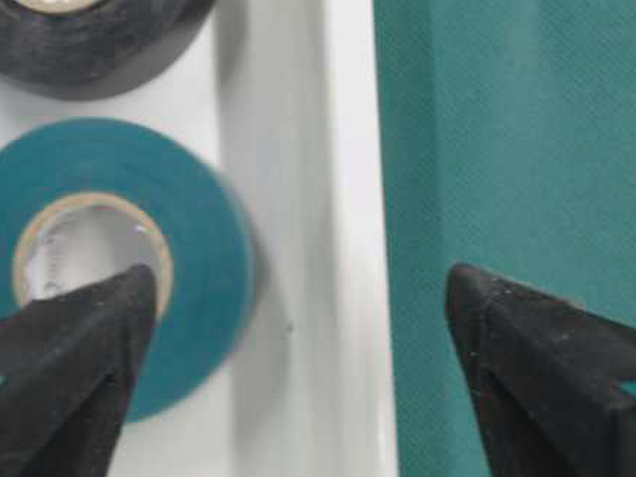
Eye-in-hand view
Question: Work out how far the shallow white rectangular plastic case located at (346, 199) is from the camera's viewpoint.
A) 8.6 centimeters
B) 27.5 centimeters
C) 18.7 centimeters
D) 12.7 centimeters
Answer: C

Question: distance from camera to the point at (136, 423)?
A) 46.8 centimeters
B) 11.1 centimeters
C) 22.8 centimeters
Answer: C

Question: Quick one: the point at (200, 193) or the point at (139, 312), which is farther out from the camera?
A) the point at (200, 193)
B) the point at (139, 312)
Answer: A

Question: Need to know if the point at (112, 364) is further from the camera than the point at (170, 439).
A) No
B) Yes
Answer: A

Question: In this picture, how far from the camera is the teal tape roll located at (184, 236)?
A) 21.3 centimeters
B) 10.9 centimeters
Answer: A

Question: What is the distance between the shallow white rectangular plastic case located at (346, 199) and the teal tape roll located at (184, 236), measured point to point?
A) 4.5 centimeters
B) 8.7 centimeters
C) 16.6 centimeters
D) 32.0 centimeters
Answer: A

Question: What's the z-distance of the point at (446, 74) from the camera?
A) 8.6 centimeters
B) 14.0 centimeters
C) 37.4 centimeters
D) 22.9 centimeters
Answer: D

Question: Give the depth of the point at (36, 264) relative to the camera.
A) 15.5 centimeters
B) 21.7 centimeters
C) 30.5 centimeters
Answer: B

